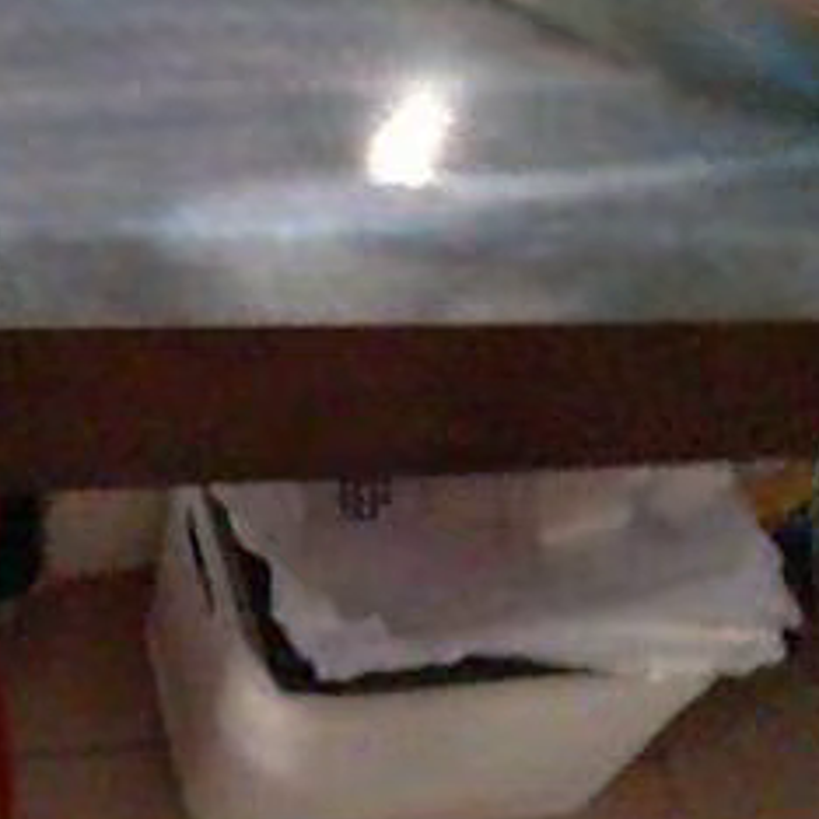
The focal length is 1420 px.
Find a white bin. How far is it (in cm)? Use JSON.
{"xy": [288, 771], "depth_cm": 79.9}
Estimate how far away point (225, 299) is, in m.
0.176
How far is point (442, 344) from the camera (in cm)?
18.9
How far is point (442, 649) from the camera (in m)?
0.717
